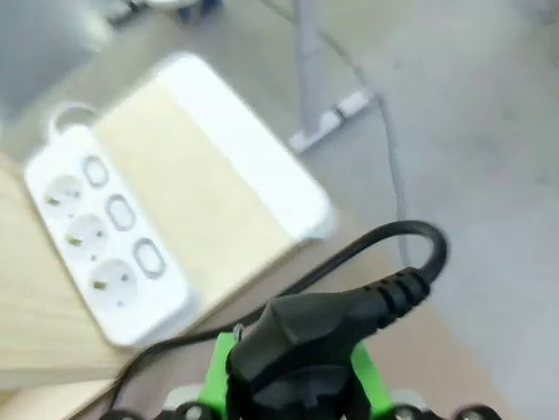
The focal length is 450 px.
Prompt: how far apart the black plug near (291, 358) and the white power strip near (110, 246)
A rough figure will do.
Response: 0.23 metres.

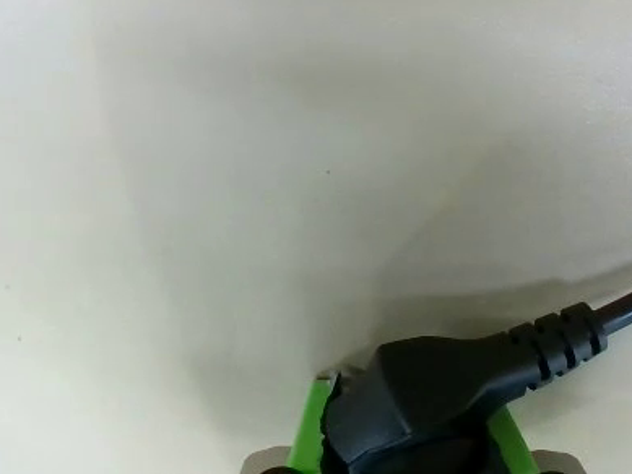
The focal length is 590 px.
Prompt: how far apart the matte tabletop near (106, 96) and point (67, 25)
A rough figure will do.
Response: 0.02 metres.

